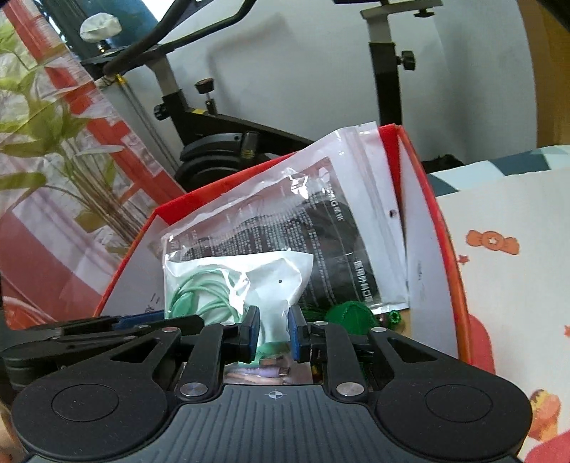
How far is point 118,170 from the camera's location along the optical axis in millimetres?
556

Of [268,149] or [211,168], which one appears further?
[211,168]

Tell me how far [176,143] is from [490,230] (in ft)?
3.641

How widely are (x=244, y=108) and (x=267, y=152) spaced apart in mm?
324

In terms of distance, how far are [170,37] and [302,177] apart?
1024mm

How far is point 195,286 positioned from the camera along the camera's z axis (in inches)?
7.80

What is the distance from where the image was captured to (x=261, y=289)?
0.179 metres

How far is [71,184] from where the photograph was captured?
444 millimetres

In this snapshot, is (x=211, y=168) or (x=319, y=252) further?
(x=211, y=168)

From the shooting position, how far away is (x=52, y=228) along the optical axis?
0.400 metres

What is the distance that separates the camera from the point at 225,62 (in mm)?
775

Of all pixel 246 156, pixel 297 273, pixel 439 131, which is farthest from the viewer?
pixel 439 131

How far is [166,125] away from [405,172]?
1.065 m

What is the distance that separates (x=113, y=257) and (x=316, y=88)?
81.3cm

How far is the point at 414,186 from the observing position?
155 mm

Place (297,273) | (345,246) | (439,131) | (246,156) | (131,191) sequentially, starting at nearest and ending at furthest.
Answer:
(297,273)
(345,246)
(131,191)
(246,156)
(439,131)

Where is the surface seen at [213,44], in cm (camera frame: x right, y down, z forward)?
(-21.5, -72.4, 72.2)

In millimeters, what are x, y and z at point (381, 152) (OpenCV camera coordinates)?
(88, -78, 196)

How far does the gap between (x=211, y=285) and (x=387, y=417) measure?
165 mm

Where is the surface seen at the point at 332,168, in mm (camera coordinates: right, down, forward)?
(46, -64, 203)

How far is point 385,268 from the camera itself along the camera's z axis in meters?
0.199

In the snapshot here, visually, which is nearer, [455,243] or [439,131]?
[455,243]

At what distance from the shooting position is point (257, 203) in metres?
0.246
